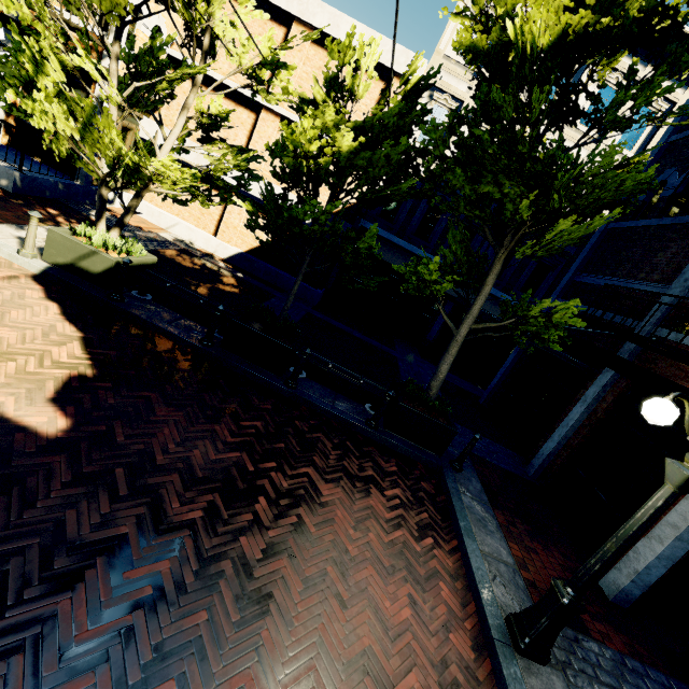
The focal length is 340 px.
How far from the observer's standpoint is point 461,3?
11781 mm

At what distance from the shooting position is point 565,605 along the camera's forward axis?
358 cm

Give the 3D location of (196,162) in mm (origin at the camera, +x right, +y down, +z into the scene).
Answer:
(-5472, -6745, 12734)

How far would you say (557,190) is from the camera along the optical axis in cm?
459

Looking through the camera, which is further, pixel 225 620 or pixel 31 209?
pixel 31 209

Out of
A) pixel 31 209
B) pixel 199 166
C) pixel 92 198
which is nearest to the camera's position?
pixel 199 166

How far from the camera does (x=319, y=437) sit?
5.92 metres

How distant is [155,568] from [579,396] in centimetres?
901

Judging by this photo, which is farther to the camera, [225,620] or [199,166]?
[199,166]

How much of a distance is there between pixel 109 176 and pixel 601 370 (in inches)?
437

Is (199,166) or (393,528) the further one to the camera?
(199,166)

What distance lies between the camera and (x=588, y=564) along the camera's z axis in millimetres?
3596

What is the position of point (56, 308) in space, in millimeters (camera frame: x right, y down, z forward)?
(-4774, -598, 5711)

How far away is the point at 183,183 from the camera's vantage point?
5.72m

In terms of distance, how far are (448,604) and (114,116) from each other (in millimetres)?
9226

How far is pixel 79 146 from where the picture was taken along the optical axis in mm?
6117

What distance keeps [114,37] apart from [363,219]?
31.1ft

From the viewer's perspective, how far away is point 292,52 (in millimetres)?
11711

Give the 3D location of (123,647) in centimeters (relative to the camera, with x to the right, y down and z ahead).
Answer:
(-158, 217, 247)

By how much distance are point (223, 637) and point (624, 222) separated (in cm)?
1255

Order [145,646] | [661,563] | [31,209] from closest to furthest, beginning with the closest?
1. [145,646]
2. [661,563]
3. [31,209]

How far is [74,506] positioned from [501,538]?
5.74 m

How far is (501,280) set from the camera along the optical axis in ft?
46.9
